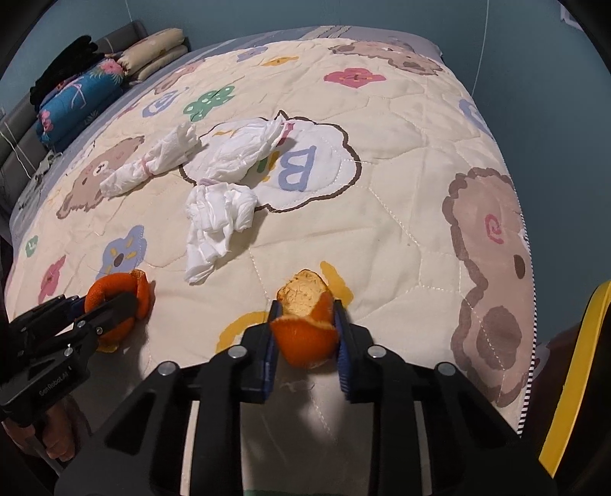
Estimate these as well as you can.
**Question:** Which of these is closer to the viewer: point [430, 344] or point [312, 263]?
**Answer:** Point [430, 344].

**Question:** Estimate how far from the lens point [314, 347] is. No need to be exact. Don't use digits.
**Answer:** Nine centimetres.

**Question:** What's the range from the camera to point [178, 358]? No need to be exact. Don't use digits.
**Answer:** Twelve centimetres.

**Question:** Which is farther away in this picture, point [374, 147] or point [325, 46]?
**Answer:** Point [325, 46].

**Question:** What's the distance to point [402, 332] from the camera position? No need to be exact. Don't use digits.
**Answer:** Eleven centimetres.

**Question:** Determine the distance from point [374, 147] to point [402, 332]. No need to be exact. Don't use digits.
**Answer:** Fifteen centimetres.

